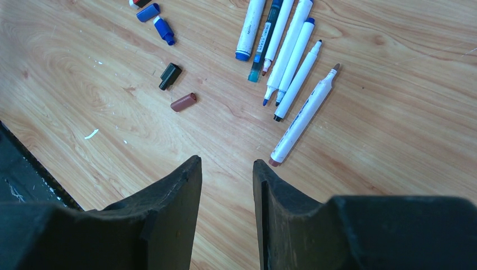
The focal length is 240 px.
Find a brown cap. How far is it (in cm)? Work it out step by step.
Pixel: (188, 100)
Edge pixels: (172, 109), (195, 96)
Apparent span = √((195 - 172)² + (109 - 96)²) = 26 px
Actual span ≈ 3.2 cm
Distance from the camera = focal length × actual span / apparent span = 240 × 3.2 / 26 = 29.5 cm
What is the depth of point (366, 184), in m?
0.212
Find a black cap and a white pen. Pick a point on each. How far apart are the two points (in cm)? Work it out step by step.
Black cap: pixel (172, 70), depth ≈ 28.2 cm
White pen: pixel (309, 25), depth ≈ 22.2 cm
Offset in the image plane ≈ 14.4 cm
Depth offset = 28.2 - 22.2 = 6.0 cm
Straight-line distance = √(offset in the image plane² + depth offset²) = √(14.4² + 6.0²) = 15.6 cm
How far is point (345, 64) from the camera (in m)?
0.218
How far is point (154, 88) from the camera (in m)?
0.309
